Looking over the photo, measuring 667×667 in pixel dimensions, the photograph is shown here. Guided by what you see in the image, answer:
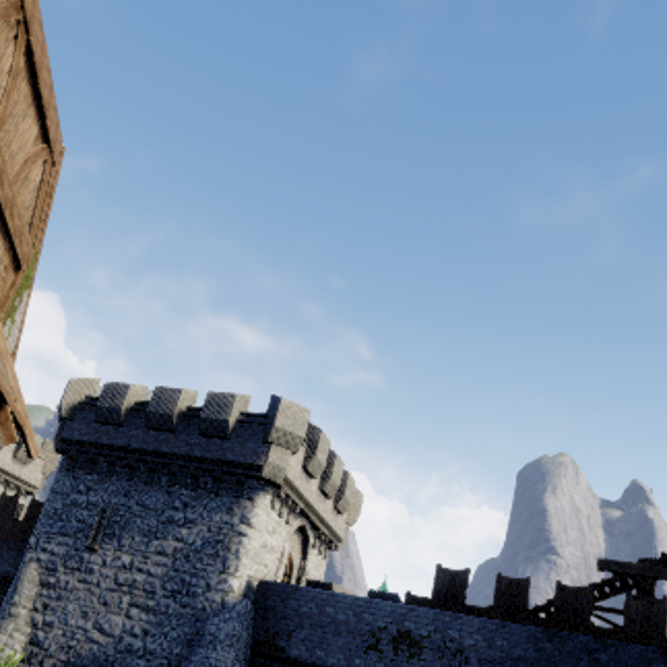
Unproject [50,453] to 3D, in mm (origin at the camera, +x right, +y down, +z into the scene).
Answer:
(-17913, 7696, 39939)

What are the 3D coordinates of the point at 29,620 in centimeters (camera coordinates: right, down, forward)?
(-1190, 1126, 2381)

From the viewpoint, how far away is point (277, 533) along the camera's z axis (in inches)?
1015

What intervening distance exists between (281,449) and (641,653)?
44.1 ft

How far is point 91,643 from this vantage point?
22.7 m

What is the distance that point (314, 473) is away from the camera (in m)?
27.2

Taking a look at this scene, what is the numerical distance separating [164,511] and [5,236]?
17.6 metres

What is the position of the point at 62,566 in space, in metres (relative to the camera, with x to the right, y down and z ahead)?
(-10.87, 9.40, 24.76)

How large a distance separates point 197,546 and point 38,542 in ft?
23.9

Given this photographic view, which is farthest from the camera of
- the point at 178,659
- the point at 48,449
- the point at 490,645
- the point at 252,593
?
the point at 48,449

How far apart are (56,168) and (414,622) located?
57.3 ft

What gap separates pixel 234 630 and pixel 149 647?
3.31 meters

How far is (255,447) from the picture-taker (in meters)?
25.0

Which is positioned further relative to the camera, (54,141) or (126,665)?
(126,665)

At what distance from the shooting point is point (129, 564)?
24118mm

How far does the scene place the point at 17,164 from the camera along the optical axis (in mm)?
9505

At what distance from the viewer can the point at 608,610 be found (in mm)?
21790

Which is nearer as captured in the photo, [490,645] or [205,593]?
[490,645]

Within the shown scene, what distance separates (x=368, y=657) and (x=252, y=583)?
207 inches

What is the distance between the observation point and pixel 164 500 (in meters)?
25.3

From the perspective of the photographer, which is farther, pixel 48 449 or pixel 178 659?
pixel 48 449

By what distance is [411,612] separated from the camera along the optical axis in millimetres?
21240

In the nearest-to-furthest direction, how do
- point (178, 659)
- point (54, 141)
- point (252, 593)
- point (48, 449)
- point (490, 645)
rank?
1. point (54, 141)
2. point (490, 645)
3. point (178, 659)
4. point (252, 593)
5. point (48, 449)
